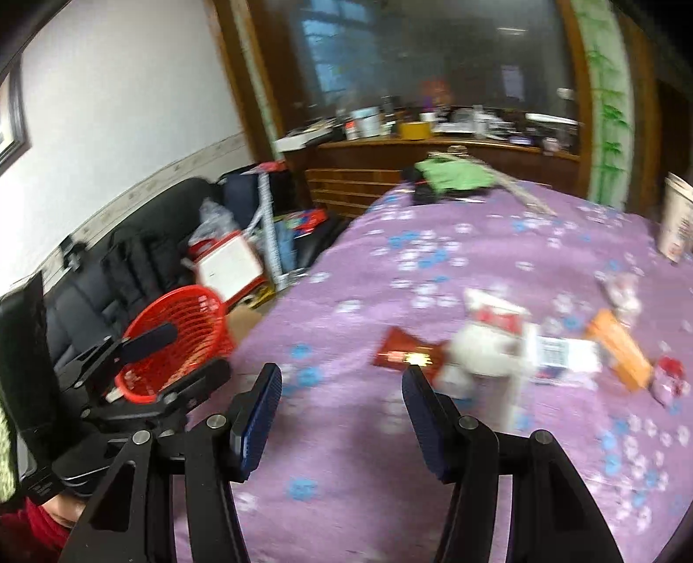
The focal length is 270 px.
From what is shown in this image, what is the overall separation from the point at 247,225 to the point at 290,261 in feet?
0.967

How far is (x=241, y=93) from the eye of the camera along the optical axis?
1075mm

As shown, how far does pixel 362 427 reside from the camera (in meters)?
0.207

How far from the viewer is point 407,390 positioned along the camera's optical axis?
10.6 cm

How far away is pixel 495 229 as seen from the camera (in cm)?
40.0

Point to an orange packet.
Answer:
(620, 354)

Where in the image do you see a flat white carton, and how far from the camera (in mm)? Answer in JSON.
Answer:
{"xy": [560, 361], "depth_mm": 173}

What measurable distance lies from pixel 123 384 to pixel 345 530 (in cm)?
33.2

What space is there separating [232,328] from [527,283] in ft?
1.820

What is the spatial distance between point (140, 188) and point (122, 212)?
15.6 cm

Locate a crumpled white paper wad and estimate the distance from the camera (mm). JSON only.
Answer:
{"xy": [482, 352], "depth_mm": 176}

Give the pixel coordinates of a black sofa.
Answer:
[100,280]

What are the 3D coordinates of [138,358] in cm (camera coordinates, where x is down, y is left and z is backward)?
(5.7, 16.4, -15.8)

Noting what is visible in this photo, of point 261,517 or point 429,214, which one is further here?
point 429,214

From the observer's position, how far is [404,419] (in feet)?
0.674

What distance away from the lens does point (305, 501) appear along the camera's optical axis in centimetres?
16.0

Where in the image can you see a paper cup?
[679,225]

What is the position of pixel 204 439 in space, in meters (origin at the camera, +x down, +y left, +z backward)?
(0.046, 0.042, -0.061)

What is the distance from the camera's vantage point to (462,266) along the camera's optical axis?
1.137 ft

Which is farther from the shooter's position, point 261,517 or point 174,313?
point 174,313

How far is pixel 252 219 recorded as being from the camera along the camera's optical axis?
1.067 m

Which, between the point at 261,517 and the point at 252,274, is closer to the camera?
the point at 261,517

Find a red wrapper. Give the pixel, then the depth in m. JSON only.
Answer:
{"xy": [407, 354], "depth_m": 0.231}
